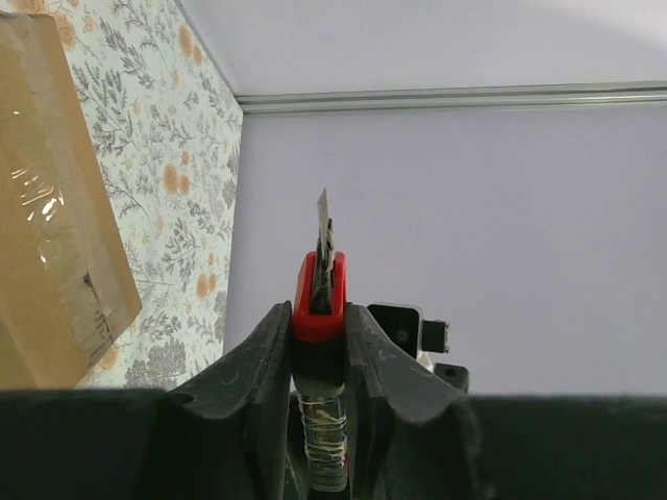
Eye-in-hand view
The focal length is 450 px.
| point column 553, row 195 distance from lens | 0.800 m |
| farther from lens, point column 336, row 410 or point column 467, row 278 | point column 467, row 278 |
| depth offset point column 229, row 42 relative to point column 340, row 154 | -0.143 m |
